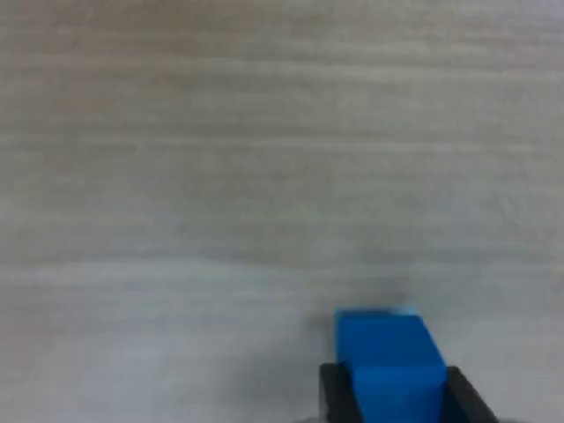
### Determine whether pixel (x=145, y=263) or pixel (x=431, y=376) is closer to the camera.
Pixel (x=431, y=376)

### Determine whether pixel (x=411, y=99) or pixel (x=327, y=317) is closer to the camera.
Pixel (x=411, y=99)

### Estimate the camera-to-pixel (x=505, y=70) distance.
14.6 cm

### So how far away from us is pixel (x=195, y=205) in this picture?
15.6 cm

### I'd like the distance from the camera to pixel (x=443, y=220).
16.4 cm

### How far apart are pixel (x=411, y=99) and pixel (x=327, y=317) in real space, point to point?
7.4 cm

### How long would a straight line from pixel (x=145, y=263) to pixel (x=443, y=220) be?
9.1 cm

